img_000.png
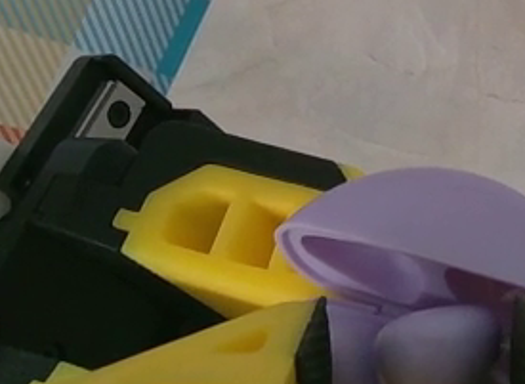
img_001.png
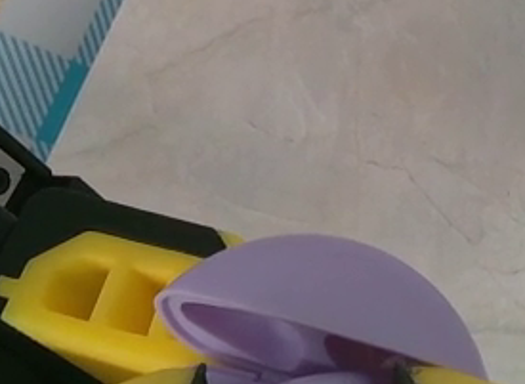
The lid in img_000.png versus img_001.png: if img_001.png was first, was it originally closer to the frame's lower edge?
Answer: Yes.
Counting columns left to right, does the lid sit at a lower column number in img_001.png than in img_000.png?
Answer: Yes.
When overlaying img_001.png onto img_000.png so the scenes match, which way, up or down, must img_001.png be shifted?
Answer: Up.
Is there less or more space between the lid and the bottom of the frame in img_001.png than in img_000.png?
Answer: Less.
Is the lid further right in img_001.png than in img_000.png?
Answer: No.
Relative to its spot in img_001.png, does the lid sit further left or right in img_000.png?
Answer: Right.
